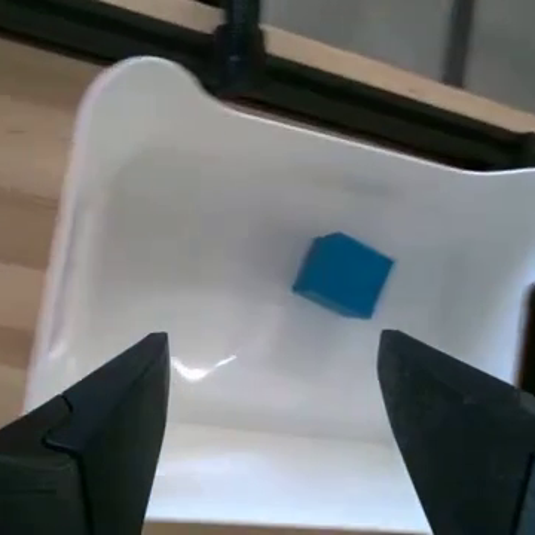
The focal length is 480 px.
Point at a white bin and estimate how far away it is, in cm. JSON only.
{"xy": [121, 179], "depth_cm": 22.2}
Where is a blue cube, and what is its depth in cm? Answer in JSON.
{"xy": [344, 275], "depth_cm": 21.5}
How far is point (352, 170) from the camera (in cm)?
22.0
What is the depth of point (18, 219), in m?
0.217
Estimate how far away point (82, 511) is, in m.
0.060
